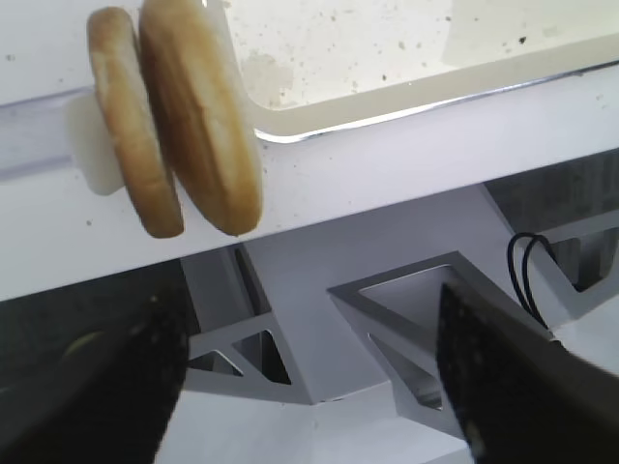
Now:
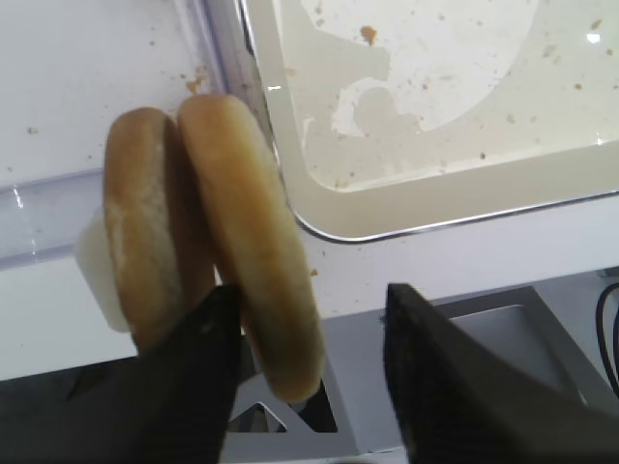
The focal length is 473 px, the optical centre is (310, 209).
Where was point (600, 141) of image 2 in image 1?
[471, 64]
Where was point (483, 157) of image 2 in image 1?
[384, 78]
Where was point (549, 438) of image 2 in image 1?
on the gripper
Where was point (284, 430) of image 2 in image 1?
[240, 375]
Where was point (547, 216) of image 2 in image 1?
[441, 131]
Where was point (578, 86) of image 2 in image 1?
[448, 18]
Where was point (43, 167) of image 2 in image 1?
[20, 90]
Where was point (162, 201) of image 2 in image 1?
[133, 54]
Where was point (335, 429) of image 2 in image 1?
[289, 381]
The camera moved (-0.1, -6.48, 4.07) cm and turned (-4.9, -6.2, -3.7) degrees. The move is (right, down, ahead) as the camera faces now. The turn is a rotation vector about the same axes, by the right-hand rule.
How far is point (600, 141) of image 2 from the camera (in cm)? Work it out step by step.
Match in image 1: (471, 64)
Lens distortion: small
With the camera's turn undone = (471, 64) rotated by (4.9, 6.2, 3.7) degrees = (548, 24)
Shift in y = 24 - 141 = -117 px
Pixels from centre = 24 - 209 = -185 px
Depth = (focal length * move down - pixels from centre * move ahead) / shift = (473 * (-6.48) - (-185) * 4.07) / (-117) = (-3065.04 - (-752.95)) / (-117) = -2312.09 / (-117) = 19.8 cm
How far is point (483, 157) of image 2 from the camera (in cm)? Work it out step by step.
Match in image 1: (384, 78)
Lens distortion: small
With the camera's turn undone = (384, 78) rotated by (4.9, 6.2, 3.7) degrees = (451, 36)
Shift in y = 36 - 157 = -121 px
Pixels from centre = 36 - 209 = -173 px
Depth = (focal length * move down - pixels from centre * move ahead) / shift = (473 * (-6.48) - (-173) * 4.07) / (-121) = (-3065.04 - (-704.11)) / (-121) = -2360.93 / (-121) = 19.5 cm
